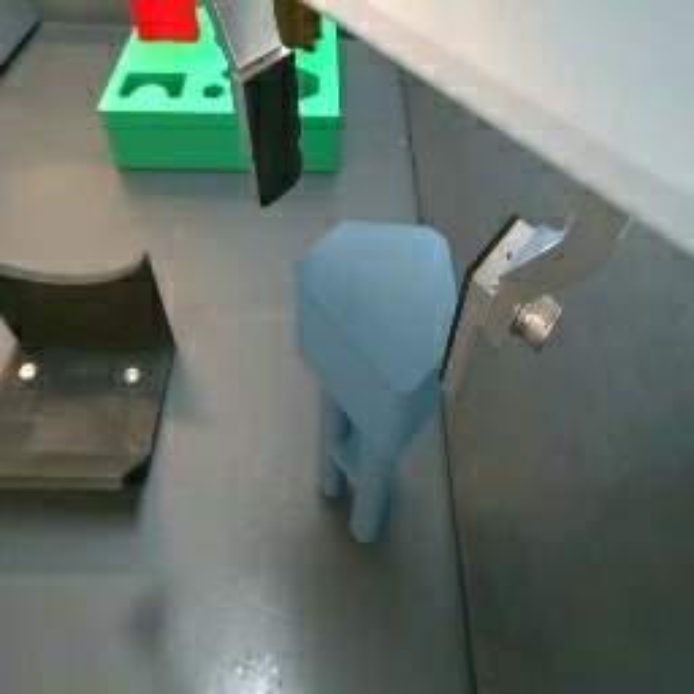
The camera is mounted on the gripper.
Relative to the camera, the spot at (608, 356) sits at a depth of 23.4 centimetres.
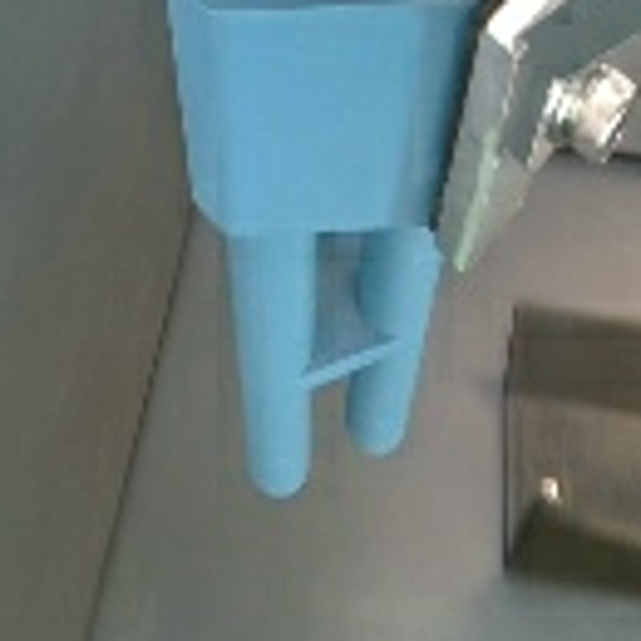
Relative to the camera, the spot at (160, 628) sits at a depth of 40.5 centimetres.
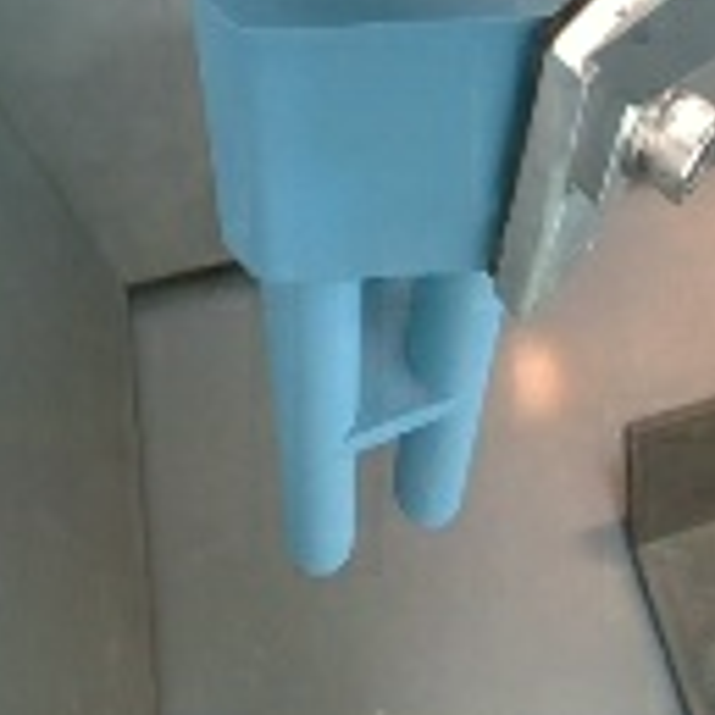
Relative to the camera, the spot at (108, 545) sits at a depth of 35.7 centimetres.
